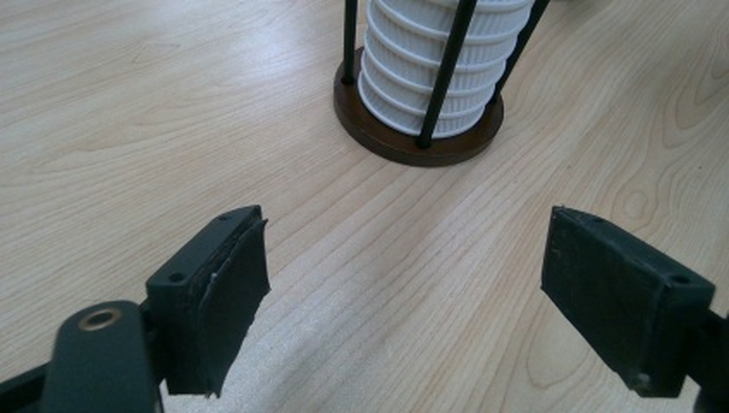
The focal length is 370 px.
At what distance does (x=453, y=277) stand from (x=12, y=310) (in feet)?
0.609

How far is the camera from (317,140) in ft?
0.708

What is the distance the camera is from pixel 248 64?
245 mm

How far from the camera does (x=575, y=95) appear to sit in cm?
26.8

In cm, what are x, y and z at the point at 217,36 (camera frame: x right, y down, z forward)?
(-10.2, -11.8, 25.7)

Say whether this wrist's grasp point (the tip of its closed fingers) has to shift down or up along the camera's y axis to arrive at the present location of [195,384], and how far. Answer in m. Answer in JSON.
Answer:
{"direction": "down", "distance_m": 0.025}

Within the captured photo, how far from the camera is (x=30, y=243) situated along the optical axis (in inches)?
6.45

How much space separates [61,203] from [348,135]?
0.148 m

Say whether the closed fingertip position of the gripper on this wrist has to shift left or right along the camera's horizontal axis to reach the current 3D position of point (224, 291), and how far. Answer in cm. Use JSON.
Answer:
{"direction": "left", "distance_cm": 3.8}

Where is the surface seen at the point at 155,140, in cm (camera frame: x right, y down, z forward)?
(-11.5, -3.6, 20.3)

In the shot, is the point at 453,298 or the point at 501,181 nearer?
the point at 453,298

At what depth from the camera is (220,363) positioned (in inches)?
2.91

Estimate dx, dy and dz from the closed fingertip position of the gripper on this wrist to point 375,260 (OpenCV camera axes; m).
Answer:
(-0.005, 0.018, 0.065)

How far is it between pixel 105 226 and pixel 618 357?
199 mm

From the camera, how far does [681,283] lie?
0.065 m

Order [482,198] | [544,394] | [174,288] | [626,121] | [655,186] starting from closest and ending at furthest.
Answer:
[174,288] → [544,394] → [482,198] → [655,186] → [626,121]

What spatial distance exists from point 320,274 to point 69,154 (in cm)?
14.6

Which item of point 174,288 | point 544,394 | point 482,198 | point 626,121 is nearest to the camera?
point 174,288

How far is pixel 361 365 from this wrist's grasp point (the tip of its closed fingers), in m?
0.070

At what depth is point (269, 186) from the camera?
0.195 meters

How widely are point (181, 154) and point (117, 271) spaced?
6.9 cm

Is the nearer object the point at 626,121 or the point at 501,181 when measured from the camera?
the point at 501,181

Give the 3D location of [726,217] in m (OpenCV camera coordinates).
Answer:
(0.214, 0.006, 0.219)

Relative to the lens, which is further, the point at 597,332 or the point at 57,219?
the point at 57,219

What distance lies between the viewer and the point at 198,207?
0.183 m

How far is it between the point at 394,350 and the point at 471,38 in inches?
5.39

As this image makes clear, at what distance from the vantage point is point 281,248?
0.580ft
